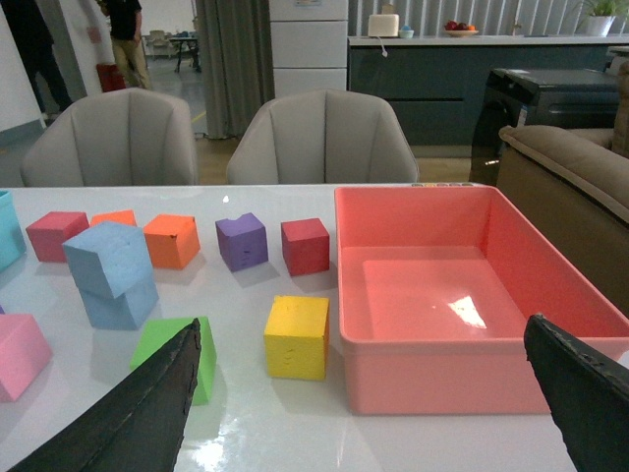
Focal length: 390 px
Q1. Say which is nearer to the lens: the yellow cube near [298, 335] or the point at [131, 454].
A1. The point at [131, 454], I think.

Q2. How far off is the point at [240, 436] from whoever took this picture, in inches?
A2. It's 14.2 inches away.

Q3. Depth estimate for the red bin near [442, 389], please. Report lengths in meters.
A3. 0.346 meters or so.

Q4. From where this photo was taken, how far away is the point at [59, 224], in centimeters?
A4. Close to 59.5 centimeters.

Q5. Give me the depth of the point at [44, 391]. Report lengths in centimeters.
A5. Around 40.5 centimeters.

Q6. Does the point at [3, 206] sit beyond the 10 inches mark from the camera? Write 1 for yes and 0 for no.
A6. 1

